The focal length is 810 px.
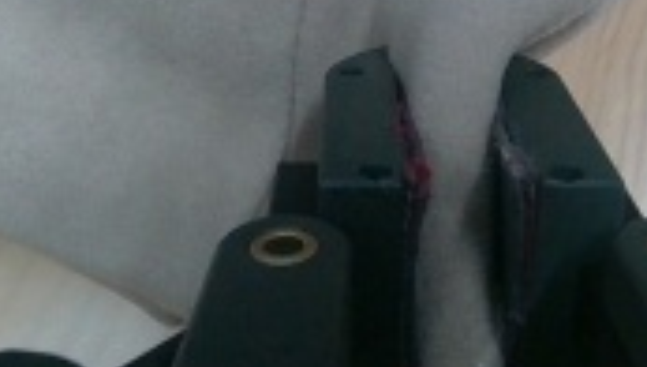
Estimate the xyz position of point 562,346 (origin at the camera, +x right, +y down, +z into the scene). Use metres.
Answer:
(0.023, 0.016, 0.080)

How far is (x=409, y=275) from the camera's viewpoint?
83 millimetres

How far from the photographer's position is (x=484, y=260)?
3.51 inches

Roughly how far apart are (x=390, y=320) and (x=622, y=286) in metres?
0.023

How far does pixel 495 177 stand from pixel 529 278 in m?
0.015

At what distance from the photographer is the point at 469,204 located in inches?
3.62

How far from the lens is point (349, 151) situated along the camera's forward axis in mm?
83

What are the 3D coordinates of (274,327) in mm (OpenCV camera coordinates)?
(-4, 11, 64)

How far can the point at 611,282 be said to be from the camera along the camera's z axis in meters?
0.071

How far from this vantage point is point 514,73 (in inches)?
3.94

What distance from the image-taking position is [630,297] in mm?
67

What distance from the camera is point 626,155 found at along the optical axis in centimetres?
16.3

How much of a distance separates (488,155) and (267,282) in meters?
0.036

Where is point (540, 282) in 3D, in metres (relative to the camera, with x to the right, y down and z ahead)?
(0.021, 0.009, 0.078)

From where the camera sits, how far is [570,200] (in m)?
0.075

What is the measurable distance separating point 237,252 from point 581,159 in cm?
3.4
